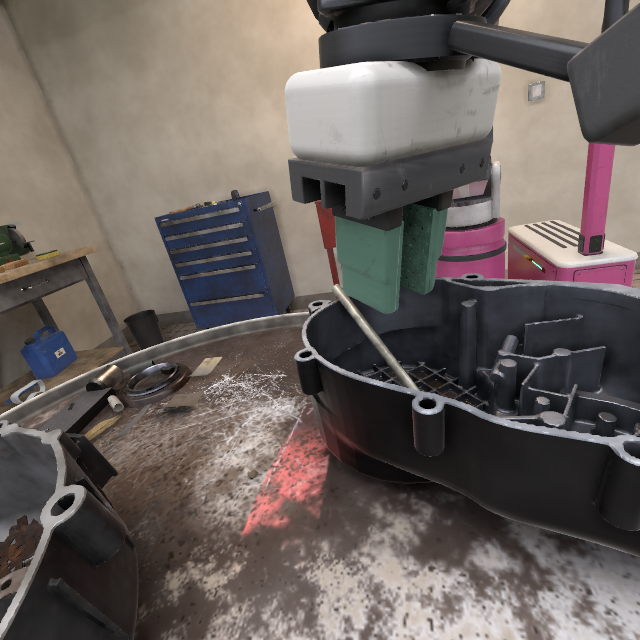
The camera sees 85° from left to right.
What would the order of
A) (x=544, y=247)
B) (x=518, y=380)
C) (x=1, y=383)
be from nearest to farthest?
(x=518, y=380), (x=544, y=247), (x=1, y=383)

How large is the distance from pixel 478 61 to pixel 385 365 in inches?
8.78

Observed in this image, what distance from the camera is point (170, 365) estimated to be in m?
0.407

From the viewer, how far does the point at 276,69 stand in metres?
2.233

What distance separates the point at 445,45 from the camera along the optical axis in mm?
126

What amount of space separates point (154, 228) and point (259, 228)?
1.123 meters

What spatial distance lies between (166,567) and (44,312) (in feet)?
9.102

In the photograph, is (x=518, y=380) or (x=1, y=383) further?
(x=1, y=383)

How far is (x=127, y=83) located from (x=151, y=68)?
221 mm

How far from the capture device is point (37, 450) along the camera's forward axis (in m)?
0.179

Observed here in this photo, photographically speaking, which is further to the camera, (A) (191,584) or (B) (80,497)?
(A) (191,584)

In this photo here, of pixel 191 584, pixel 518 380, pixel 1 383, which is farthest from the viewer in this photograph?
pixel 1 383

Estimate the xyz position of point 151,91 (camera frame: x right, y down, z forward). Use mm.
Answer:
(-1180, -1600, 2430)

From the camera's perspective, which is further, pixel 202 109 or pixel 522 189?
pixel 202 109

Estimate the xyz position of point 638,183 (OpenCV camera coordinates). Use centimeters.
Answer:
(196.0, -84.0, 213.5)

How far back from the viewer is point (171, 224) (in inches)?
90.43

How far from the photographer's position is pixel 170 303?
3174 millimetres

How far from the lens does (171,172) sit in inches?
104.33

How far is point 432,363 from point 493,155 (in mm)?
2423

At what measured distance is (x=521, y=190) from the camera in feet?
7.440

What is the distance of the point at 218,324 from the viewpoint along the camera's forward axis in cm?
261.3

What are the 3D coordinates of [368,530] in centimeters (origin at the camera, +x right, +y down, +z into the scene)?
(2.6, 11.5, 18.9)

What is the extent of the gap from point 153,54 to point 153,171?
2.439 feet
